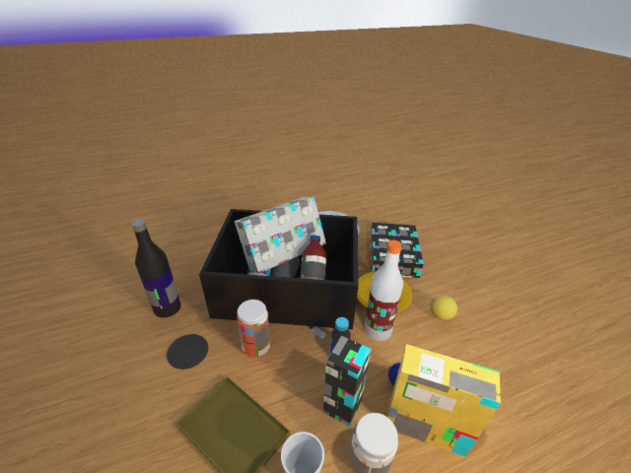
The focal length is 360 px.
- Judge whether the box seen at x=345, y=379 lies more than 100 centimetres away from the camera.
- no
- Who's closer to the camera, the coaster seen at x=187, y=351 or the tray seen at x=234, y=430?
- the tray
- how far away is the jar seen at x=253, y=327 from the camera in this shot
Roughly is fine. Say it as you would aloud.
- eighty-five centimetres
